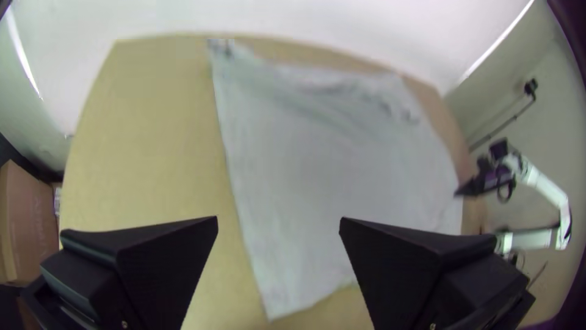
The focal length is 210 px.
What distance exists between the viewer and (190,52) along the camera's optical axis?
374 mm

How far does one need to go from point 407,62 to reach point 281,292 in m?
0.860

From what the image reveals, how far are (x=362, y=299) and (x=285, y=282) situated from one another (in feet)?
0.459

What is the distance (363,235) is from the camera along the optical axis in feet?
0.269

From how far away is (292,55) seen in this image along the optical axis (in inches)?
17.90

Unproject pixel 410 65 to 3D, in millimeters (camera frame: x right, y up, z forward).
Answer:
(527, 411, 658)

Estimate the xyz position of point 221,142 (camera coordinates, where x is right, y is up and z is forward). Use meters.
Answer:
(-0.089, 0.039, 0.316)

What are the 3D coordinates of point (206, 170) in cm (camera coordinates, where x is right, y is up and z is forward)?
(-10.6, -0.5, 29.1)

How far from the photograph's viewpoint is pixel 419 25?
471 mm

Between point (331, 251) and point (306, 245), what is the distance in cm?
4.3

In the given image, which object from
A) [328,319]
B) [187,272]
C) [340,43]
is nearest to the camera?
[187,272]

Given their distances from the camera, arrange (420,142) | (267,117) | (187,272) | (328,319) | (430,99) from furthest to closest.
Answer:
1. (430,99)
2. (420,142)
3. (267,117)
4. (328,319)
5. (187,272)

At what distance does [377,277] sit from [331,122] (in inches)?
14.30

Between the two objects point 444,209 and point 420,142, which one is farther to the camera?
point 420,142

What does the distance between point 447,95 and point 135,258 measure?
1.395m

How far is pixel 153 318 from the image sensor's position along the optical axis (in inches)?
1.76

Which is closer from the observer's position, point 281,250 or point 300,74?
point 281,250

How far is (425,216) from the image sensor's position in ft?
1.257

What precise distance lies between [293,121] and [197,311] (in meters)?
0.341

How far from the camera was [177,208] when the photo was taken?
258 millimetres

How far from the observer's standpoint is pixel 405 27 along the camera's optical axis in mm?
486

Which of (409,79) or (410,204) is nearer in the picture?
(410,204)

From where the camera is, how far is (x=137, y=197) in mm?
244
